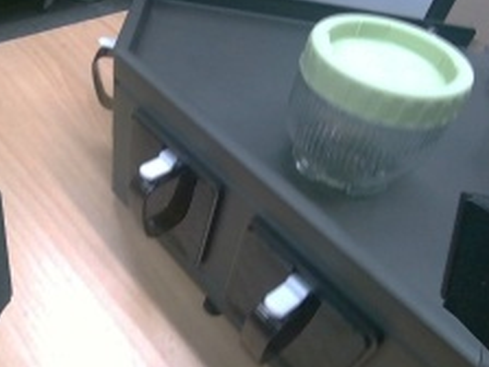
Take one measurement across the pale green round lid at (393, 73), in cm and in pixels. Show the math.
Actual span: about 7.4 cm
Opposite edges: (309, 42), (464, 100)
Span in the image = sqrt((464 - 309)^2 + (100 - 42)^2) = 165 px
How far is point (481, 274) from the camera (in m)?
0.085
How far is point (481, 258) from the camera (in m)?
0.085
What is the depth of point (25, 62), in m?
0.525
